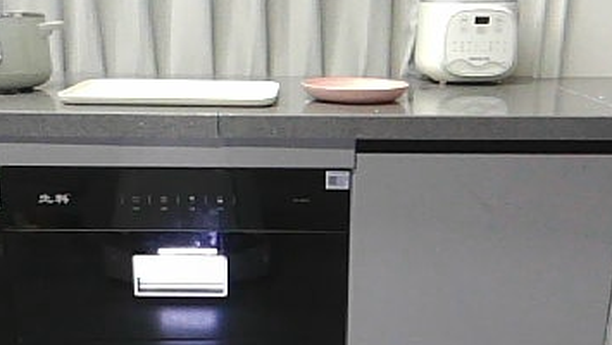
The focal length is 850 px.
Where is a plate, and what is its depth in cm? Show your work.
Position in the image: (326, 88)
Opposite edges: (307, 89), (405, 89)
Apparent size = 405 − 307 = 98 px
Real size ≈ 17.6 cm
Distance from the camera = focal length × real size / apparent size = 850 × 17.6 / 98 = 152.7 cm
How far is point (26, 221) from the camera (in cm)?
145.0
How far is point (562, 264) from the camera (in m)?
1.492
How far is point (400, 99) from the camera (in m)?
1.583
